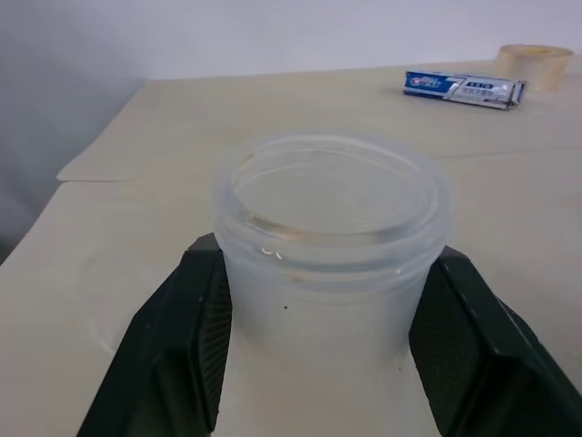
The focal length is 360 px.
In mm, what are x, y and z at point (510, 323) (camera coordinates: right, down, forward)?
(38, 18, 62)

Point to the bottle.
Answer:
(332, 228)

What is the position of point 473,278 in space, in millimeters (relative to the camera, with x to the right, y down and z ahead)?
(35, 11, 68)

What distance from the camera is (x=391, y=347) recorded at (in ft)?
0.263

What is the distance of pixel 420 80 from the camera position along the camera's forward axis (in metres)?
0.518

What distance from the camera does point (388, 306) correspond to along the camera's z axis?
72 millimetres

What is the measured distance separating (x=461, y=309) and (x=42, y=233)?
0.295 meters

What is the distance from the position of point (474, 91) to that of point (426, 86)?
0.213 ft

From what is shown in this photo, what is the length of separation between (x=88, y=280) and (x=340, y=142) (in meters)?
0.194

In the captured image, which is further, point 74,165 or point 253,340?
point 74,165

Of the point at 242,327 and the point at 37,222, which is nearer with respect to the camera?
the point at 242,327

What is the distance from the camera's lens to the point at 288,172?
93 mm

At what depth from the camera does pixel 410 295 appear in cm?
7.3

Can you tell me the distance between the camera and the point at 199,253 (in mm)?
72

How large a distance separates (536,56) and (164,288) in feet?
2.157

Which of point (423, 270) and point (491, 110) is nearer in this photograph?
point (423, 270)

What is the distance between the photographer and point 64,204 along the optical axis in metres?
0.300

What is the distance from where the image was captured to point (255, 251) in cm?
6.9
